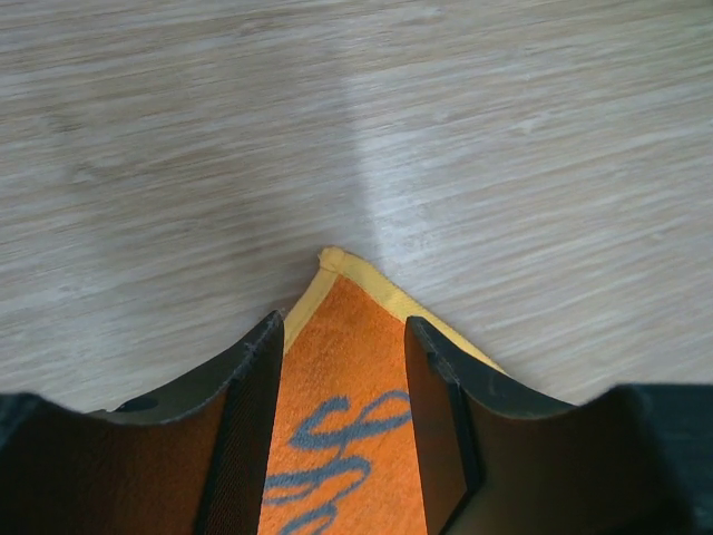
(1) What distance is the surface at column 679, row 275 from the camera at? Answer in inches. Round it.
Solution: approximately 9 inches
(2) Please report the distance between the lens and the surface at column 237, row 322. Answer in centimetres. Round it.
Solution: approximately 17 centimetres
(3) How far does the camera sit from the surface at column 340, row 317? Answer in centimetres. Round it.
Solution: approximately 17 centimetres
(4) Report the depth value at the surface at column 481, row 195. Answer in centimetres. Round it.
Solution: approximately 18 centimetres
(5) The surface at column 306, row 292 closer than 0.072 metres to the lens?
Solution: nope
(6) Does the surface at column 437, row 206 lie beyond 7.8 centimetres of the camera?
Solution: yep
